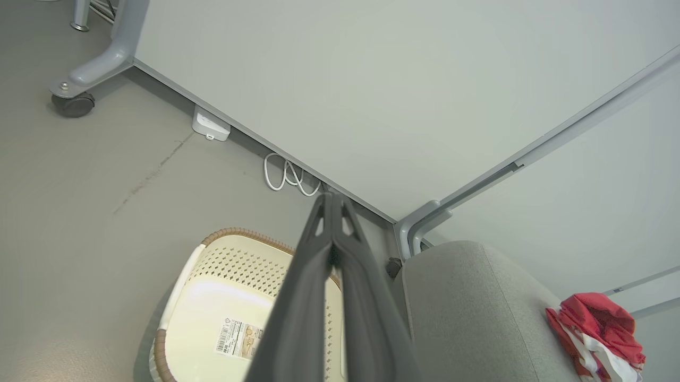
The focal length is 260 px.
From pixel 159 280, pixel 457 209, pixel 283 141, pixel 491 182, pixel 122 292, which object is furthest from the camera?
pixel 457 209

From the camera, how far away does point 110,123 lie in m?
0.541

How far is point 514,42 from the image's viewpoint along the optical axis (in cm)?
54.7

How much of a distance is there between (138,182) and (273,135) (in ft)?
1.081

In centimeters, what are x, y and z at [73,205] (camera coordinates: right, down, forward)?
(-44.5, 3.7, 41.6)

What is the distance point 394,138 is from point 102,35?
0.843 metres

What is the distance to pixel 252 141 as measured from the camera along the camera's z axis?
2.666ft

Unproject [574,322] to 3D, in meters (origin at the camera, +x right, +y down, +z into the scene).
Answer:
(0.438, 0.260, 0.456)

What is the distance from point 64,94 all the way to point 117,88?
16.9 cm

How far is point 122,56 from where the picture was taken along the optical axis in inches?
21.99

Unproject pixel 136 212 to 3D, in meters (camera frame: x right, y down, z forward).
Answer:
(-0.378, 0.055, 0.476)

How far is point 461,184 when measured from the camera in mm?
827

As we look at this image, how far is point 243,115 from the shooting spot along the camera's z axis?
681 millimetres

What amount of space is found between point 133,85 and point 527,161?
3.619 feet

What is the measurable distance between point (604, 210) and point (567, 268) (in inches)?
15.13

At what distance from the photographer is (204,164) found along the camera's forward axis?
64.4 cm

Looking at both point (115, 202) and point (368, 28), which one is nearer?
point (115, 202)

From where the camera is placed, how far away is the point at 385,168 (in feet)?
2.587

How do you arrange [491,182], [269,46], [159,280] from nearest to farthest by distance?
[159,280] < [269,46] < [491,182]

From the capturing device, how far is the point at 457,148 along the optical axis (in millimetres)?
735

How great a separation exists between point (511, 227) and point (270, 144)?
910mm

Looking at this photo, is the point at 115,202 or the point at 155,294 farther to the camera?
the point at 115,202
